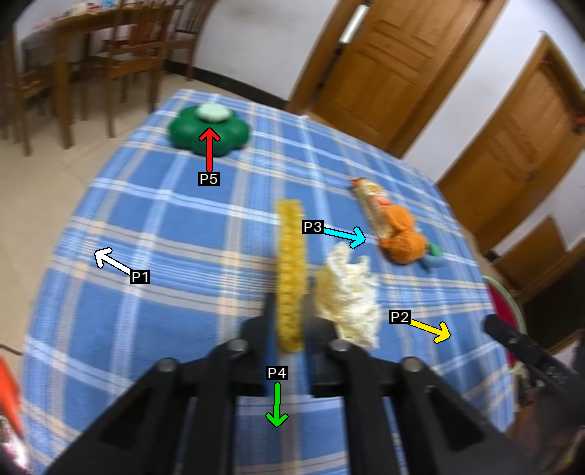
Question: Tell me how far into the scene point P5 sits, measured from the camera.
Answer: 21.2 centimetres

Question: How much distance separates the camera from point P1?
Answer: 12.4 centimetres

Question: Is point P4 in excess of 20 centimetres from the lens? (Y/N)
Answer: N

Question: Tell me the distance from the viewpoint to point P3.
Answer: 23.6 centimetres

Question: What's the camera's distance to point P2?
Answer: 20.0 centimetres

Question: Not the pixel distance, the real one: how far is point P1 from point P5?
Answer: 15.8 centimetres

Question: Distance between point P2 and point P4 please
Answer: 20.1 centimetres

